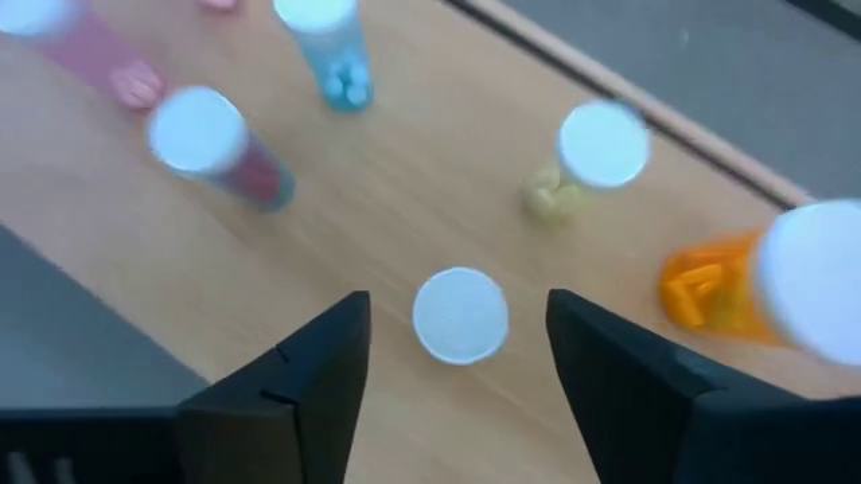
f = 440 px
Tell me if the white cap at (459, 307) would slide into a 1 cm opening without touching the sides. Answer yes or no. No
At what distance from the camera does the bottle at (320, 20) appear? In this image, the depth of the bottle at (320, 20) is roughly 13.3 cm.
Tell me how far into the scene the white cap at (459, 307) sits, measured from the camera. From the viewpoint of this photo, the white cap at (459, 307) is 11.9 cm away.
